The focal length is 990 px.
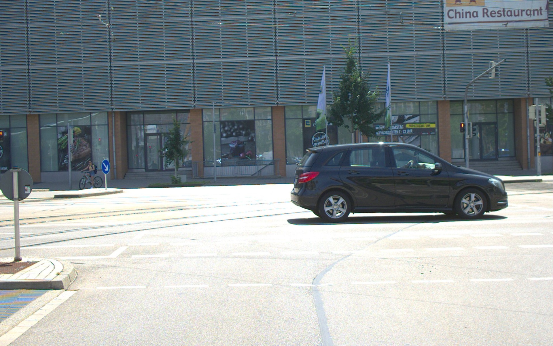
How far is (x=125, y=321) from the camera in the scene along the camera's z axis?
880cm

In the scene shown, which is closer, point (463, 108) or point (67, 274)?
point (67, 274)

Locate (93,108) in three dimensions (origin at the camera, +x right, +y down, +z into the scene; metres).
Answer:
(-11.77, -3.90, 64.10)

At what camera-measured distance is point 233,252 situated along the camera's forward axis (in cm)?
1450

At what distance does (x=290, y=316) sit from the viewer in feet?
29.7

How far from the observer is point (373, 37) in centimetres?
6321

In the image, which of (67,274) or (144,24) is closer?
(67,274)

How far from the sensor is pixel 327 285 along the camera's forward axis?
1114cm

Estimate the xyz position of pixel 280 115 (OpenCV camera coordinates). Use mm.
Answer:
(414, -3469, 64175)

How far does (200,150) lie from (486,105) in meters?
19.2

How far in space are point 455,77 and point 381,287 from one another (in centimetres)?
5368

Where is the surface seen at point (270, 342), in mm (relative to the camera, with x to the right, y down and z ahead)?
(-37, 1375, 7890)

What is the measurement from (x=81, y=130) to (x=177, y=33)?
37.5ft

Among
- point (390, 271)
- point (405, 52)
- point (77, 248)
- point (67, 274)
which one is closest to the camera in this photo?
point (67, 274)

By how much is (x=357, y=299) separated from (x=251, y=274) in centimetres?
227

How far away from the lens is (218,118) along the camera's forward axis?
64.4m

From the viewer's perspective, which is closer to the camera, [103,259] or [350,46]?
[103,259]

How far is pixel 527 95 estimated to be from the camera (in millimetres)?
62944

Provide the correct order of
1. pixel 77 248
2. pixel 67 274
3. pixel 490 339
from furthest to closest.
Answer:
1. pixel 77 248
2. pixel 67 274
3. pixel 490 339

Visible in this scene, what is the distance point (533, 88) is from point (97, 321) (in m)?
57.6

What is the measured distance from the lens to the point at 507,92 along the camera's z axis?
63035 millimetres

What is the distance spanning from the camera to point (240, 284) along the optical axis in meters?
11.1

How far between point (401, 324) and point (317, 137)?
55.6 m
